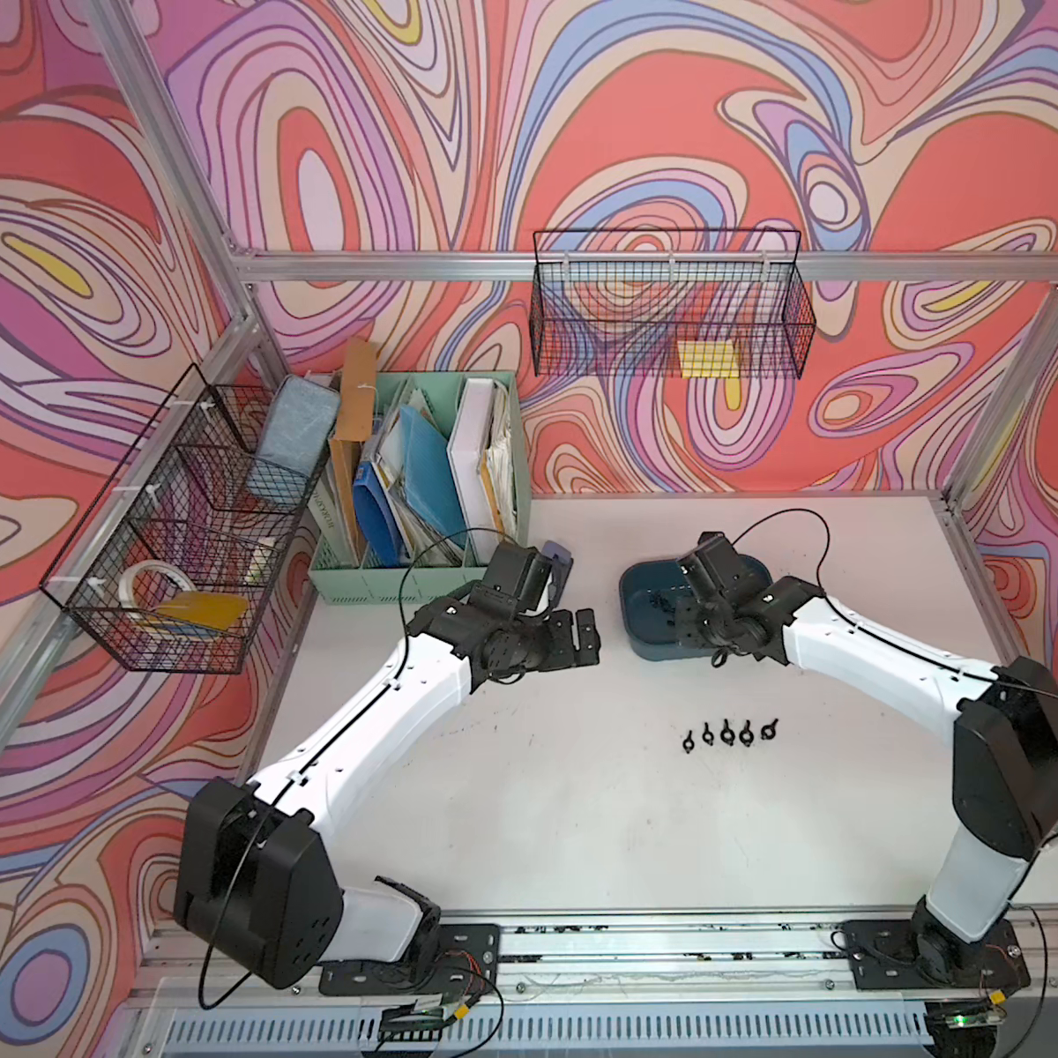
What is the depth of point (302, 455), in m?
0.833
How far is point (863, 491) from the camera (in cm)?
127.5
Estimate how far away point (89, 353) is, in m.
0.683
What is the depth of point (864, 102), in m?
0.788
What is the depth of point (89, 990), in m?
0.681
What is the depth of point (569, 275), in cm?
90.1
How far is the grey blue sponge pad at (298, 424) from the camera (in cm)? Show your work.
True span ≈ 11.9 cm
Edge pixels: (277, 466), (319, 382)
Span in the image = √((319 - 277)² + (466 - 382)²) = 94 px
Focal length ≈ 650 px
Distance = focal length · true span / span in the image = 650 · 11.9 / 94 = 82.3 cm
